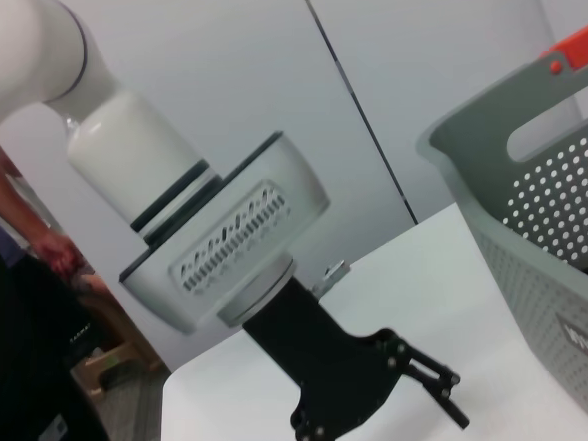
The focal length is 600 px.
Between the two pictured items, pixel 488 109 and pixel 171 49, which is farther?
pixel 171 49

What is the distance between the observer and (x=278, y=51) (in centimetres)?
68.6

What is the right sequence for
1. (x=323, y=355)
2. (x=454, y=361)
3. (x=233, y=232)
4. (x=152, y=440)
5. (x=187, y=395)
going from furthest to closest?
(x=152, y=440), (x=187, y=395), (x=454, y=361), (x=323, y=355), (x=233, y=232)

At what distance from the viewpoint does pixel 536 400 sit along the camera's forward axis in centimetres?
42.9

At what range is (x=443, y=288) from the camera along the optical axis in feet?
1.99

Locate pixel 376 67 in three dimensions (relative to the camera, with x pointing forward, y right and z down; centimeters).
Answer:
(70.9, 9.6, -17.8)

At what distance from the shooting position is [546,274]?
0.963ft

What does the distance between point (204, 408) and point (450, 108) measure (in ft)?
1.48

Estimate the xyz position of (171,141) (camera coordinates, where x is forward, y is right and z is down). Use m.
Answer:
(0.357, -0.072, -0.046)

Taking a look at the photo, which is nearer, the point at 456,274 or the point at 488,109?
the point at 488,109

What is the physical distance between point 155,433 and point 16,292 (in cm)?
142.6

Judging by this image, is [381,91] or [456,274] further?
[381,91]

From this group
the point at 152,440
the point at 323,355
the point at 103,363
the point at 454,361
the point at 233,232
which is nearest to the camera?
the point at 233,232

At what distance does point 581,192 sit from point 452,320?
0.521 feet

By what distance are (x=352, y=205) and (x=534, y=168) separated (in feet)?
1.07

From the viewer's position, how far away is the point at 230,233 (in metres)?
0.33

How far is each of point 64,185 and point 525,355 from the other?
524 mm

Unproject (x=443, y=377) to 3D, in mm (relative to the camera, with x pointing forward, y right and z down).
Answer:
(424, 105, 110)

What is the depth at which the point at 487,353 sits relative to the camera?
1.623ft

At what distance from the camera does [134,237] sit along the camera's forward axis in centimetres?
73.9

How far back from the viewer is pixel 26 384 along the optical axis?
80.4 cm

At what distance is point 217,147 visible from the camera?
2.347 ft

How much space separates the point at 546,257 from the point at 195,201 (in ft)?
0.61
